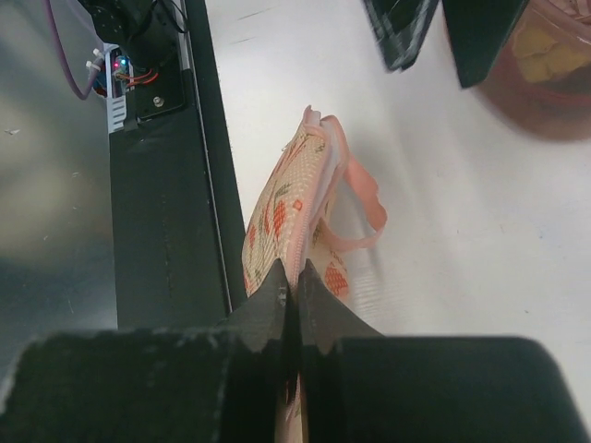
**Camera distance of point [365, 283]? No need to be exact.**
The estimated depth of point [365, 283] from the camera is 38 cm.

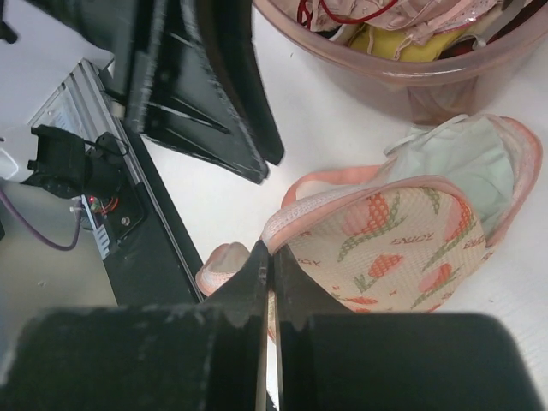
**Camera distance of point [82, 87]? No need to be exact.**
The estimated depth of point [82, 87] from the camera is 67 cm.

